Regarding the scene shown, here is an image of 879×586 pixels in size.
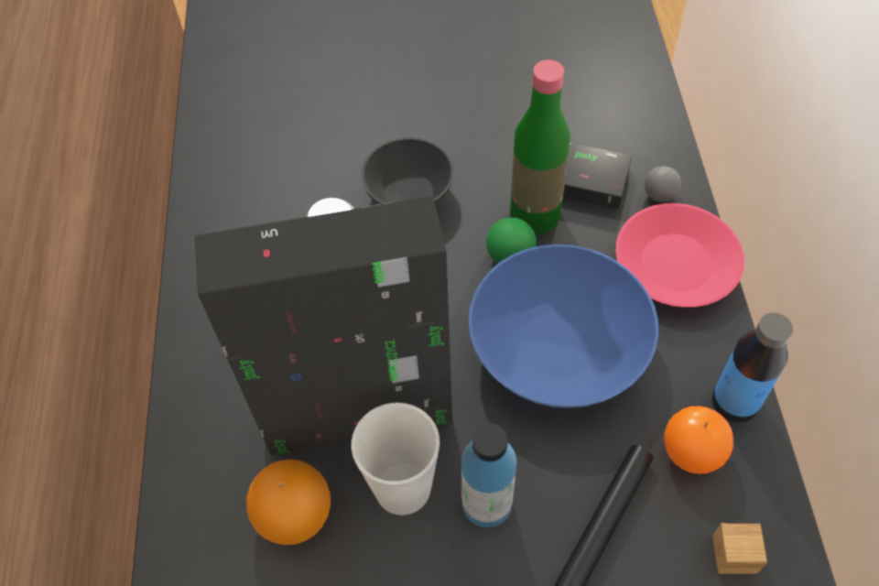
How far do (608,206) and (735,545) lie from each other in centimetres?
43.0

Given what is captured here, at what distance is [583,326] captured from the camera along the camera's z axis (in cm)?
101.7

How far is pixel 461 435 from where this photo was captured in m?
0.955

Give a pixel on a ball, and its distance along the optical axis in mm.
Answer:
(509, 238), 1023 mm

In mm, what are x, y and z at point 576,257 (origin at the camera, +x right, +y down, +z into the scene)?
(151, -39, 1023)

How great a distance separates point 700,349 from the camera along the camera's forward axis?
1.002 metres

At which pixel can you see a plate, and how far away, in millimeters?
(681, 254), 1066 millimeters

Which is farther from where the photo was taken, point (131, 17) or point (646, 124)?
point (131, 17)

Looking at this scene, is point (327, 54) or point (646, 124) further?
point (327, 54)

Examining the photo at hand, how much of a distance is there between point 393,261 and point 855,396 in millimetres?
874

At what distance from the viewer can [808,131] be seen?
1.377m

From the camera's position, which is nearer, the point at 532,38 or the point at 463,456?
the point at 463,456

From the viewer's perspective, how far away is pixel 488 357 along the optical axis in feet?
3.187

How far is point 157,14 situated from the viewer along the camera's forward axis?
1.650m

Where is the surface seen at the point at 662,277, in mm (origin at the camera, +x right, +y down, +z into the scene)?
(253, -17, 1049)

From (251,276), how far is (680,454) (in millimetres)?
454

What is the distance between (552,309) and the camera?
103.0cm

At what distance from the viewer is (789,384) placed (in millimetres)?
1528

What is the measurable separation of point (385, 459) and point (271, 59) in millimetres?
621
